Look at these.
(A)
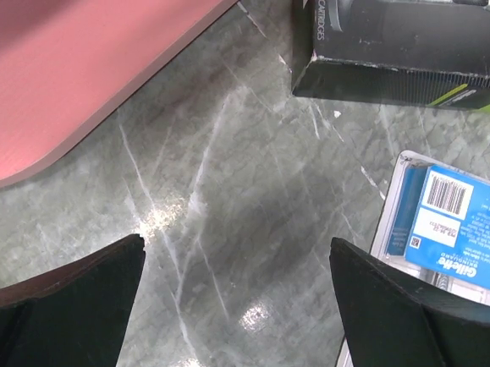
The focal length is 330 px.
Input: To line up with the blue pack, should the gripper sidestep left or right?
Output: right
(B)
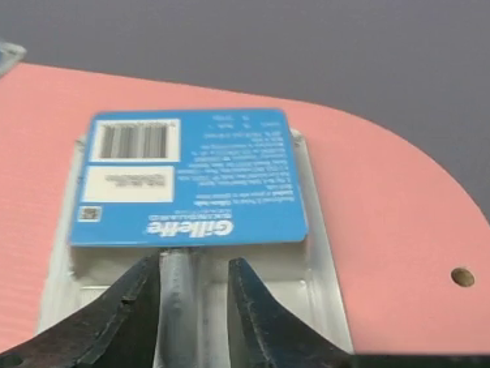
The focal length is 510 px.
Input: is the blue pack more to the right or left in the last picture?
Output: left
